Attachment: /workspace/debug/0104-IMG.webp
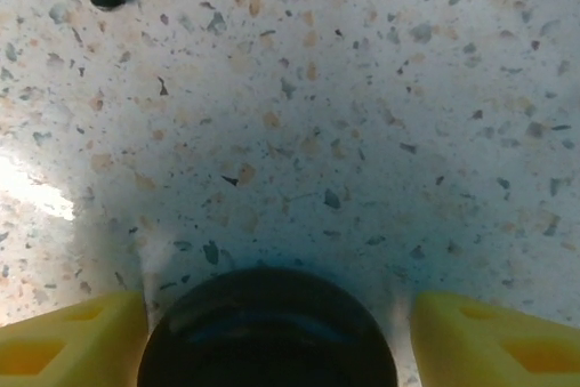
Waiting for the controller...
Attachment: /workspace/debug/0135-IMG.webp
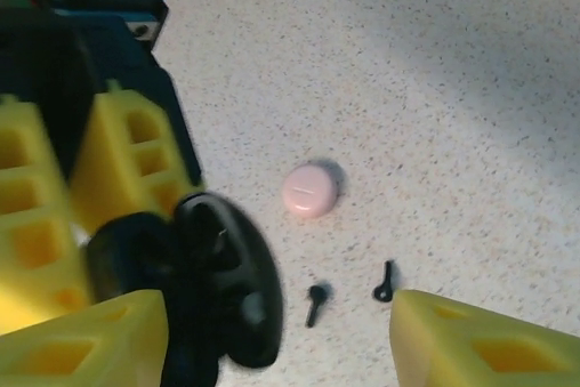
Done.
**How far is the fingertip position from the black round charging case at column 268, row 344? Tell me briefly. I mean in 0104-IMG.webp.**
The black round charging case at column 268, row 344 is 1.8 cm away.

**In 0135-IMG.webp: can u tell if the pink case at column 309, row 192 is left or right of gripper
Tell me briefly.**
The pink case at column 309, row 192? right.

